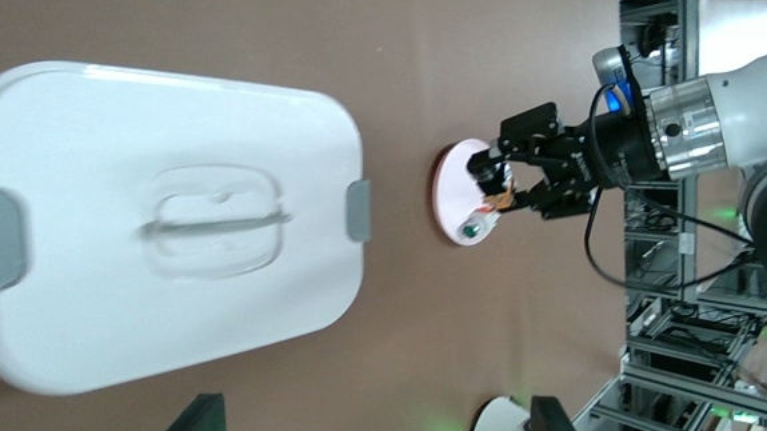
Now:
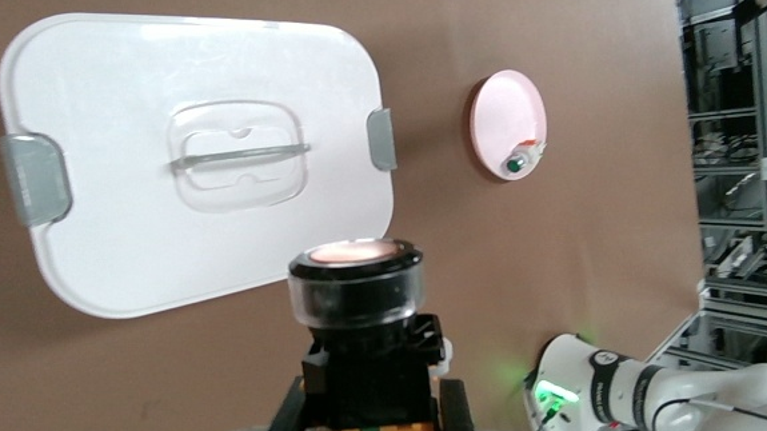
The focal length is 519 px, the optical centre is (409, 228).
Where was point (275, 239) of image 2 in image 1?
[242, 309]
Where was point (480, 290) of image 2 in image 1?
[426, 351]
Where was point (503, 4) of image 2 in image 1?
[474, 76]
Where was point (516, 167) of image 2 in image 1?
[472, 233]
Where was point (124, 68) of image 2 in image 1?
[107, 124]
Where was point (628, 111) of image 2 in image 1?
hidden
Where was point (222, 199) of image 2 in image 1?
[192, 266]
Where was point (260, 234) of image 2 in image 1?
[228, 303]
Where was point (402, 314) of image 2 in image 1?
moved
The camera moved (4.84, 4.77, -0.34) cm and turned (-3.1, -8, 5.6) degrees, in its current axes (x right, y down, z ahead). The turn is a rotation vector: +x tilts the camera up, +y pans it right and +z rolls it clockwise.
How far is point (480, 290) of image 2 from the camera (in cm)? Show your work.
In image 1: (426, 351)
Lens distortion: small
With the camera's turn undone = (426, 351) rotated by (3.1, 8, -5.6) degrees = (509, 318)
Parallax in x = 509 - 480 = 29 px
Pixels from centre = 509 - 409 = 100 px
Depth = (focal length × move right - pixels from centre × move ahead) / parallax = (519 × 4.84 - 100 × (-0.34)) / 29 = (2511.96 - (-34)) / 29 = 2545.96 / 29 = 87.8 cm
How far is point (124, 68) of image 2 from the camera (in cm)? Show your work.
In image 1: (107, 124)
Lens distortion: small
With the camera's turn undone = (107, 124) rotated by (3.1, 8, -5.6) degrees = (185, 128)
Parallax in x = 185 - 124 = 61 px
Pixels from centre = 185 - 409 = -224 px
Depth = (focal length × move right - pixels from centre × move ahead) / parallax = (519 × 4.84 - (-224) × (-0.34)) / 61 = (2511.96 - 76.16) / 61 = 2435.8 / 61 = 39.9 cm
